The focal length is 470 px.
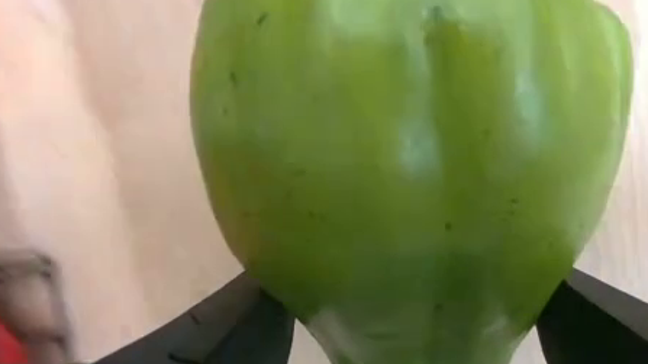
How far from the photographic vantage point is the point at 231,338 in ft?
0.223

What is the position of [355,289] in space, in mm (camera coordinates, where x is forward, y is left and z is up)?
(73, -5, -17)

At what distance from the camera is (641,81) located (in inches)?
5.25

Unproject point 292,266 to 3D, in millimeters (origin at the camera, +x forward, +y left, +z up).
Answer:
(75, 5, -13)

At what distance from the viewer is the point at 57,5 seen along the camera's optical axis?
0.603ft

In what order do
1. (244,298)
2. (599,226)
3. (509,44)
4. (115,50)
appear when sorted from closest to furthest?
(509,44), (244,298), (599,226), (115,50)

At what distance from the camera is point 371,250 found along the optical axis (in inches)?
2.68

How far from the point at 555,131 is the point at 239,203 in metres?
0.048

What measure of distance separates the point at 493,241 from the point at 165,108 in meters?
0.142

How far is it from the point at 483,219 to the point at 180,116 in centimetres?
13.6

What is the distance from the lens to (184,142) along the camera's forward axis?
0.177 m

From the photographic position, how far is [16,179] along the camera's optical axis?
199 mm

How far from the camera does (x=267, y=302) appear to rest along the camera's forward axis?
8.5cm

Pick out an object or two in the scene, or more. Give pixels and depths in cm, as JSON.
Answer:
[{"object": "green pepper", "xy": [412, 164], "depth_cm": 6.2}]

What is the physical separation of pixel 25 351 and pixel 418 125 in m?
0.199

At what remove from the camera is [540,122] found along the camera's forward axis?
0.198 ft

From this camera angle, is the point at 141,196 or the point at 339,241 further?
the point at 141,196

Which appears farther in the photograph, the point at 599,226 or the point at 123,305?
the point at 123,305
